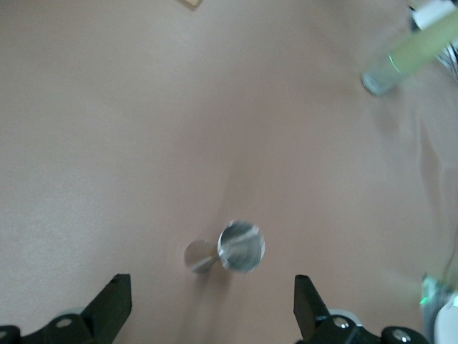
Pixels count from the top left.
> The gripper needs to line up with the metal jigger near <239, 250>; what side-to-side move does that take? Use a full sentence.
To line the gripper up with the metal jigger near <239, 250>, it needs to move 1.8 cm right.
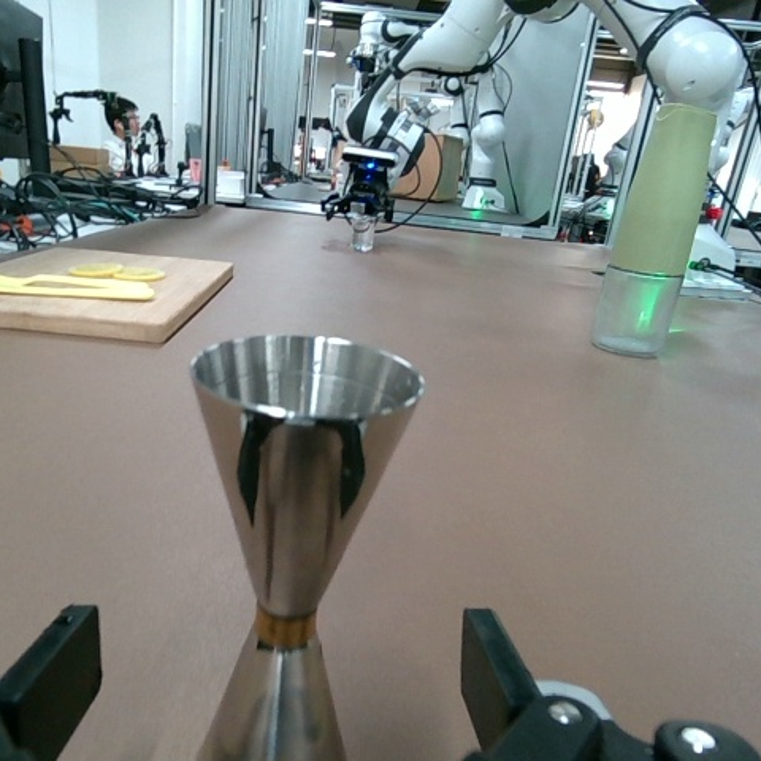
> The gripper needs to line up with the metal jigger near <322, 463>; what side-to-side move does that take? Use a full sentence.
To line the gripper up with the metal jigger near <322, 463>, it needs to move 1.0 cm right.
